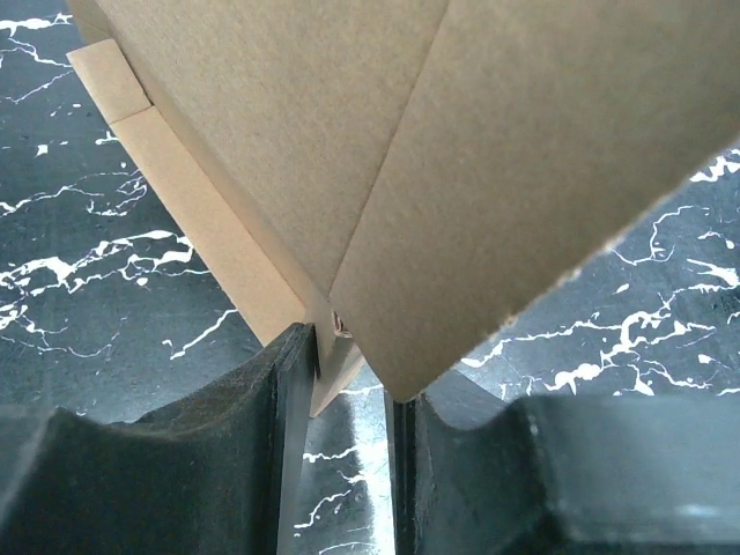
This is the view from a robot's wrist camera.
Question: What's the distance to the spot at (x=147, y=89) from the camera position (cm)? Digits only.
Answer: 23.3

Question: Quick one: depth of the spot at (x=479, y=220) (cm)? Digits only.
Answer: 5.4

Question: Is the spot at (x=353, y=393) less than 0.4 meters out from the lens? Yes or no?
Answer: yes

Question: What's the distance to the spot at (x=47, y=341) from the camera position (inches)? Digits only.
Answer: 8.2

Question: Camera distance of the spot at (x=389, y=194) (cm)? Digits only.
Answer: 6.4

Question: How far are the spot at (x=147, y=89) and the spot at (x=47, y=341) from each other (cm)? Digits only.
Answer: 13.4

